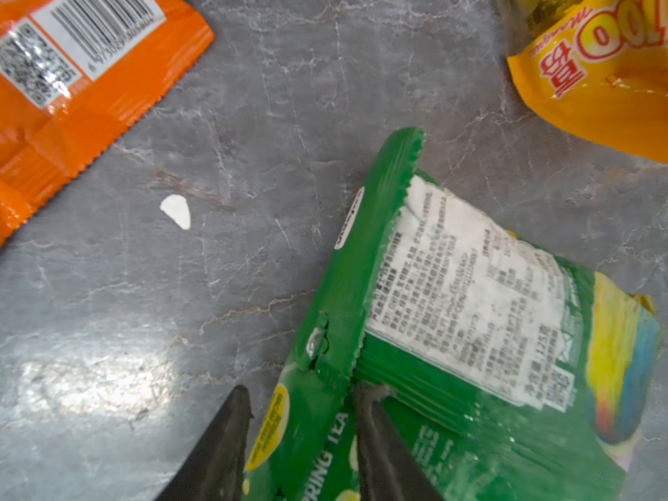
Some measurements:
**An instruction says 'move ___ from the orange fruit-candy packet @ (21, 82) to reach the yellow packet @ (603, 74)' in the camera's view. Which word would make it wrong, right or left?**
left

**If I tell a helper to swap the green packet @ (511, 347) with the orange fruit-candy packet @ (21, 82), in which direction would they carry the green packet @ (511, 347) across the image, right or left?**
left

